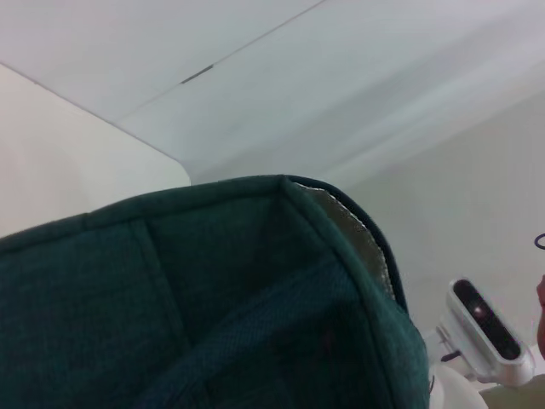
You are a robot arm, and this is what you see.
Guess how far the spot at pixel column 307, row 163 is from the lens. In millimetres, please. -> Approximately 1180 mm.
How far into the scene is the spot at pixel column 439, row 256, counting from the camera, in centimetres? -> Approximately 167.7 cm.
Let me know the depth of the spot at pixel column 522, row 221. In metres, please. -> Approximately 1.639 m.
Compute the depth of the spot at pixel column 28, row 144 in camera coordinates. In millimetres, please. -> Approximately 451 mm.
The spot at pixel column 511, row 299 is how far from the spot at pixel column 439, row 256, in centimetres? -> Approximately 24.9 cm.
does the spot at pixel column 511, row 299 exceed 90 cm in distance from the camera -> Yes.
